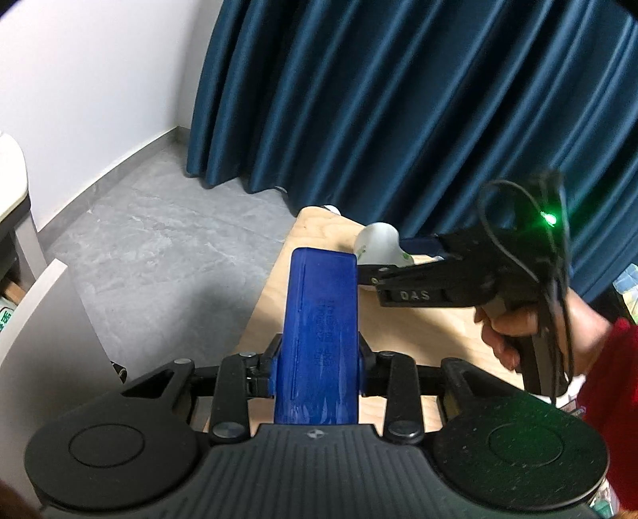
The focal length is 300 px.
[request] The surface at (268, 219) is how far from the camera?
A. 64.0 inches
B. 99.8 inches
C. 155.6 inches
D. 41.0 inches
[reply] D
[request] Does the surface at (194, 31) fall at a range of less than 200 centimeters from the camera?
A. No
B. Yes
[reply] B
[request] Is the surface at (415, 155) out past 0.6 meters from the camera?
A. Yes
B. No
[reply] A
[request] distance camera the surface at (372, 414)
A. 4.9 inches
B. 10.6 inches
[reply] B
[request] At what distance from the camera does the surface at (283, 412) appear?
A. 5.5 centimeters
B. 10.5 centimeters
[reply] B
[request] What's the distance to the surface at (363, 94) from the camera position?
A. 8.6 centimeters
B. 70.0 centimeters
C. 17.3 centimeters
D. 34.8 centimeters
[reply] B
